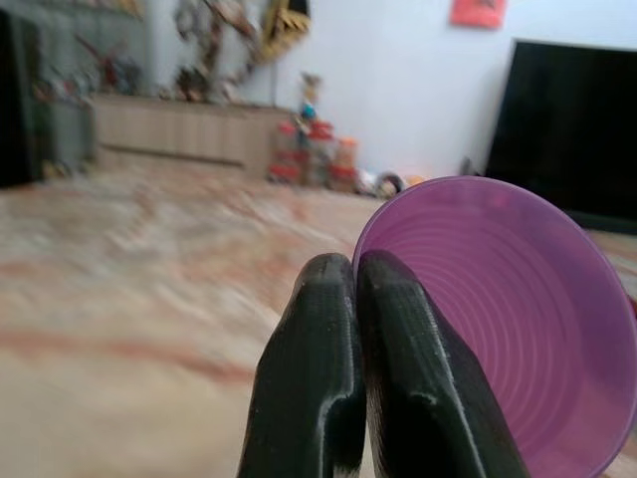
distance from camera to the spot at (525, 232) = 11.6cm
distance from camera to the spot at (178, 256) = 50.8cm
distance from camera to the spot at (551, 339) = 11.6cm
